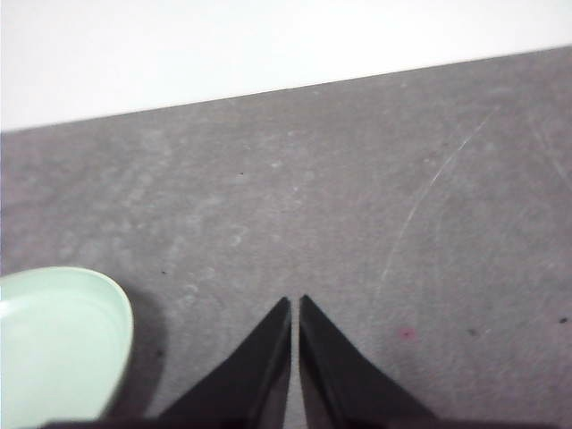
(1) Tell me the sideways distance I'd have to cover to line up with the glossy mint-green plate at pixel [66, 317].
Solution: It comes to 17.1 centimetres to the left.
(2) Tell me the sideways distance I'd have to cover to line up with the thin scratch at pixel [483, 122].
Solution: It comes to 22.2 centimetres to the right.
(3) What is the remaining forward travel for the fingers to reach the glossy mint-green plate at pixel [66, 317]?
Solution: Estimated 15.2 centimetres.
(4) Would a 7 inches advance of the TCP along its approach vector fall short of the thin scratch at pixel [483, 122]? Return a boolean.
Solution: true
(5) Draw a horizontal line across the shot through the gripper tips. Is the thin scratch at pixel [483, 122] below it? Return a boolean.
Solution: False.
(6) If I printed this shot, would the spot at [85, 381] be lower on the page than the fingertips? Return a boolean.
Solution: True.
